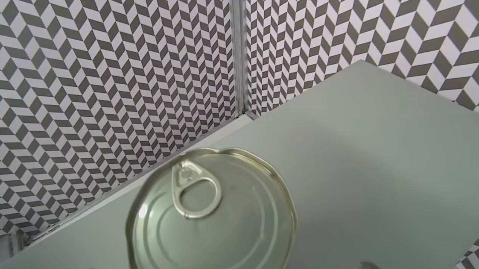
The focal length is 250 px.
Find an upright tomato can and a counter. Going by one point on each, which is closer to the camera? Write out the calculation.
Upright tomato can: pixel (211, 234), depth ≈ 11.0 cm
Counter: pixel (381, 156), depth ≈ 25.4 cm
Compare the depths: 11.0 < 25.4
Closer to the camera: upright tomato can
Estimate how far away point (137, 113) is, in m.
0.694
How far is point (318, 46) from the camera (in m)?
0.541
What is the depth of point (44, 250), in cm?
22.2
